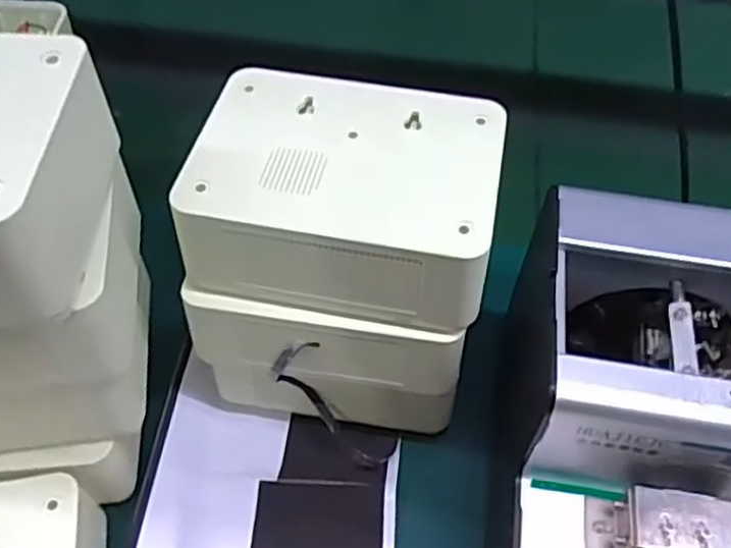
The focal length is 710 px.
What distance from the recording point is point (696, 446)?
0.279 metres

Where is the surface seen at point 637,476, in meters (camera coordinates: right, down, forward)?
(0.124, 0.092, 0.322)

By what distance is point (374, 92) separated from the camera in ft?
1.145

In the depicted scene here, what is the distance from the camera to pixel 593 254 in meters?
0.326

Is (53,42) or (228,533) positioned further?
(228,533)

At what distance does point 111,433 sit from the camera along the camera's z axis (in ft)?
1.133

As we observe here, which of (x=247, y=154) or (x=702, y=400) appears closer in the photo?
(x=702, y=400)

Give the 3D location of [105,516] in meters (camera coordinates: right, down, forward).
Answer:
(-0.138, 0.129, 0.375)

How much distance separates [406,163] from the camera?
32.5cm

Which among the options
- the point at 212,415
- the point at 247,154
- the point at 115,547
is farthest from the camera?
the point at 212,415

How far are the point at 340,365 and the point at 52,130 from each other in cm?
17.4

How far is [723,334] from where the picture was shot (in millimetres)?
368

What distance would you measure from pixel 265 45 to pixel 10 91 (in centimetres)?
49.0

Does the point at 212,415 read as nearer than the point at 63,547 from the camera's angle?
No

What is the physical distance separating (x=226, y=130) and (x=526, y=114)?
0.350 m

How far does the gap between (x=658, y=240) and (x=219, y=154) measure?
0.204 meters

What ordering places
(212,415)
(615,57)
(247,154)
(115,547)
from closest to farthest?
(247,154)
(115,547)
(212,415)
(615,57)

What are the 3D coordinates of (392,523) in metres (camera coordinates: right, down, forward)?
(0.014, 0.134, 0.381)

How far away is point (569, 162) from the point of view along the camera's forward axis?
59.0cm

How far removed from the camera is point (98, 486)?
369 mm

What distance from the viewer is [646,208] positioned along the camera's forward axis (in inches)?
13.23

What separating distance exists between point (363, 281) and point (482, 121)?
98 mm

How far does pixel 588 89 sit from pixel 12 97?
510 millimetres
